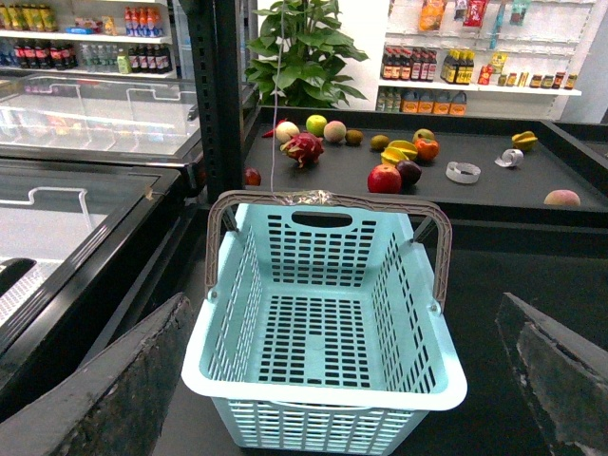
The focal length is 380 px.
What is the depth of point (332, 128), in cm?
144.0
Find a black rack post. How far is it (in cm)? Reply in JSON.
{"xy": [212, 18], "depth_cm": 70.9}
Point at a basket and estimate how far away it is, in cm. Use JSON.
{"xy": [321, 351], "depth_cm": 64.7}
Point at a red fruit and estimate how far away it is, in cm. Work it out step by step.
Position in the image: (383, 180)
Endpoints: (368, 179), (401, 179)
Apparent span = 401 - 368 = 33 px
Actual span ≈ 9.5 cm
Depth = focal length × actual span / apparent span = 380 × 9.5 / 33 = 109.4 cm
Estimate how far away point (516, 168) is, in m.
1.363
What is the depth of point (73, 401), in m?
0.063
